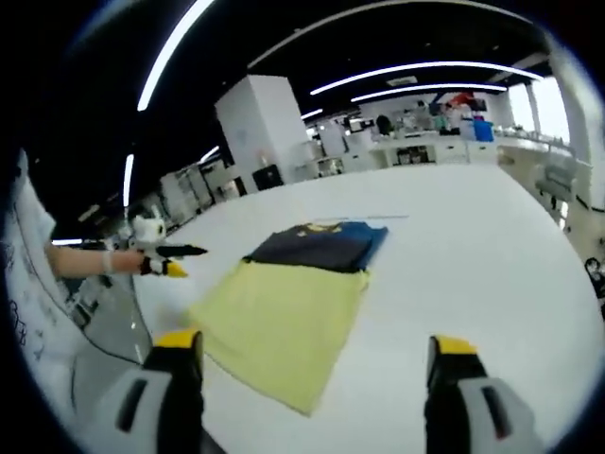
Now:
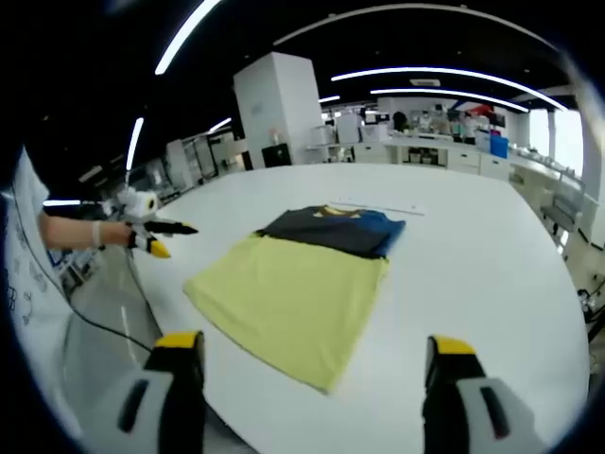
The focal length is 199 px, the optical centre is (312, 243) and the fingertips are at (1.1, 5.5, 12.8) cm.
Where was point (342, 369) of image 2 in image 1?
[322, 388]
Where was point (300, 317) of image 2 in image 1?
[282, 339]
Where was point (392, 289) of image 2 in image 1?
[373, 301]
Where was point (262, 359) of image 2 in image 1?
[250, 385]
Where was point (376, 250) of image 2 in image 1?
[357, 262]
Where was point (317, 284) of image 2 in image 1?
[298, 304]
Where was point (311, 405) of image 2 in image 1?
[294, 426]
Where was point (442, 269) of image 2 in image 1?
[428, 271]
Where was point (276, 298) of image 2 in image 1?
[261, 322]
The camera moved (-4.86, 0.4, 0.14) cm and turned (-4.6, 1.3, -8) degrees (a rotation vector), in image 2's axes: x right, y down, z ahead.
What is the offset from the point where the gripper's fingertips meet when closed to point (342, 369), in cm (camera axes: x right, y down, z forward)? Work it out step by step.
Match in image 1: (322, 388)
Lens distortion: too large to triangulate
Estimated depth ≈ 18.9 cm
Right of the camera ≈ 3.3 cm
Down from the camera ≈ 14.1 cm
From the fingertips = (right, down, depth) - fingertips = (3.3, 14.1, 18.9) - (1.1, 5.5, 12.8) = (2.2, 8.6, 6.1) cm
Between the fingers? no
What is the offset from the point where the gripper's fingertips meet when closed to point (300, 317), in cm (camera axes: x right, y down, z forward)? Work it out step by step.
Match in image 1: (282, 339)
Lens distortion: too large to triangulate
Estimated depth ≈ 26.5 cm
Right of the camera ≈ -1.8 cm
Down from the camera ≈ 10.3 cm
From the fingertips = (right, down, depth) - fingertips = (-1.8, 10.3, 26.5) - (1.1, 5.5, 12.8) = (-2.9, 4.8, 13.7) cm
Between the fingers? no
